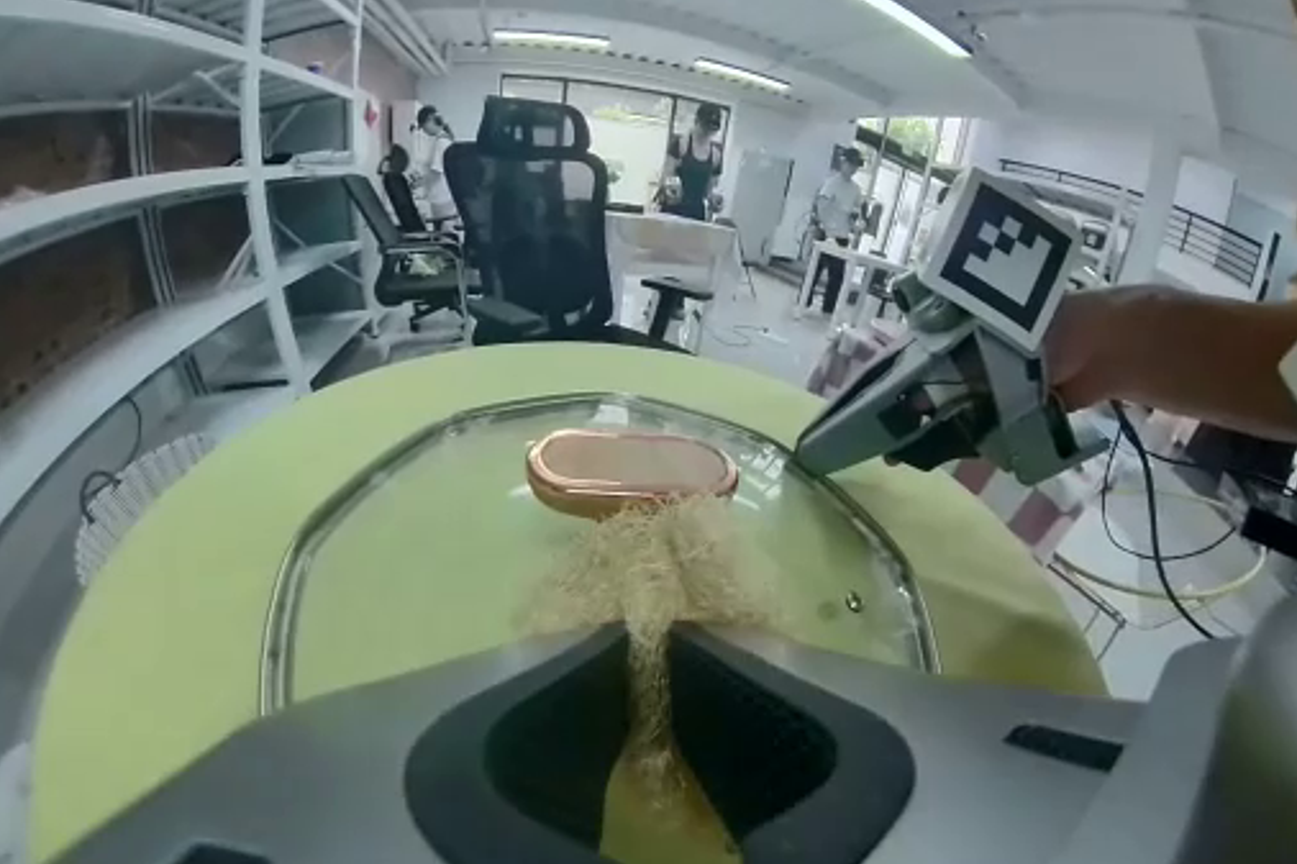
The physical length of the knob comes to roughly 2.9 inches.
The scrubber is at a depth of 4.7 inches.
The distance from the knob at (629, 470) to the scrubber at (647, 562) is 1.2 inches.
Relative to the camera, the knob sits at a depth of 5.1 inches.
